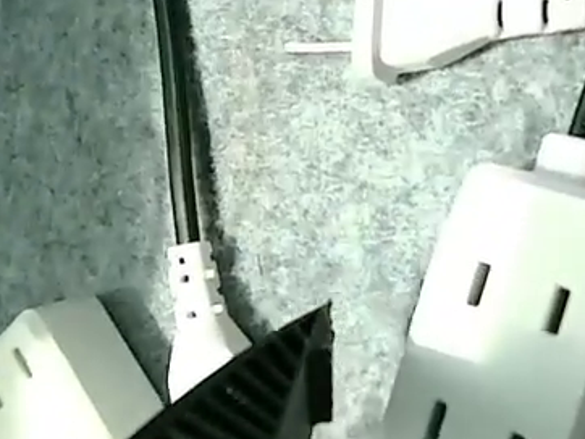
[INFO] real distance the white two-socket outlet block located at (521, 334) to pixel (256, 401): 4.1 cm
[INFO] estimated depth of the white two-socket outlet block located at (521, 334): 10.7 cm
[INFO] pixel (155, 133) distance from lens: 16.7 cm
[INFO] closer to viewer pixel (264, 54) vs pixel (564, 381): pixel (564, 381)
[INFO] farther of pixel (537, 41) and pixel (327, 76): pixel (327, 76)
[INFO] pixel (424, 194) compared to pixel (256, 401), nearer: pixel (256, 401)
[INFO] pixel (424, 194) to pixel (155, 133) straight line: 6.6 cm
